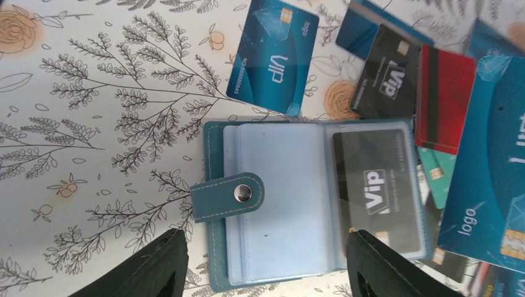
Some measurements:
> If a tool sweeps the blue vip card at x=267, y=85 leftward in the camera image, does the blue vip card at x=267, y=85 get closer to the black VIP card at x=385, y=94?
No.
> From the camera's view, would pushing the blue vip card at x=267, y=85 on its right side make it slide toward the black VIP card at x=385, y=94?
No.
